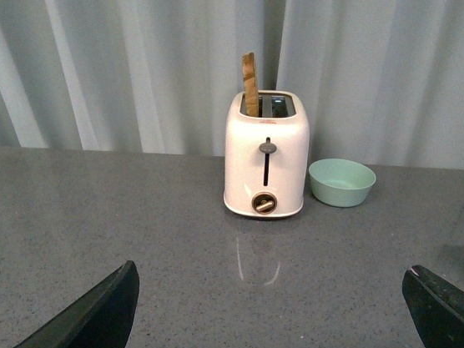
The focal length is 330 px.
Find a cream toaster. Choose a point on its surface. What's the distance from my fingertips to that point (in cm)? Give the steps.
Where the fingertips would meet: at (267, 275), depth ≈ 10.2 cm
Cream toaster: at (267, 146), depth ≈ 45.7 cm
Forward = object depth - fingertip depth = 45.7 - 10.2 = 35.5 cm
Right of the fingertips ≈ 3.1 cm
Down from the fingertips ≈ -10.2 cm
Total distance = √(forward² + right² + down²) = √(35.5² + 3.1² + (-10.2)²) = 37.1 cm
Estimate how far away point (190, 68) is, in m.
0.706
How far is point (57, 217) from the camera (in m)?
0.565
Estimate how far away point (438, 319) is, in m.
0.084
